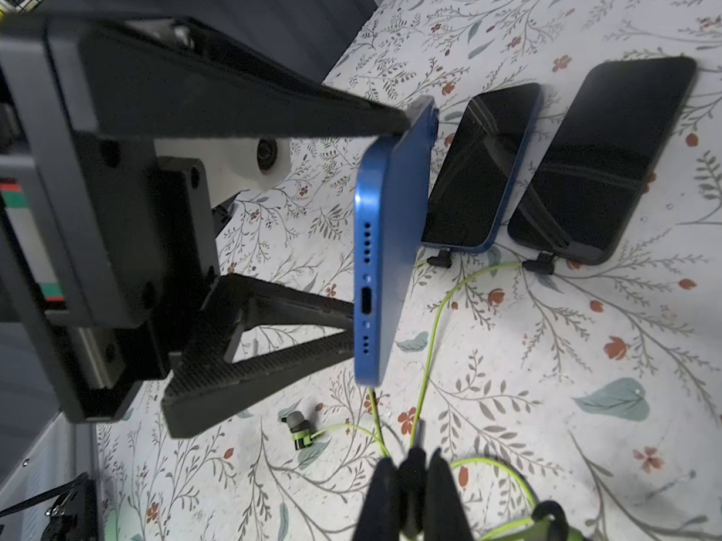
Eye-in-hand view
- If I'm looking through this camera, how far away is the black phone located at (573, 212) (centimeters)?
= 25.1
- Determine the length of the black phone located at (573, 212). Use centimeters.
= 14.9
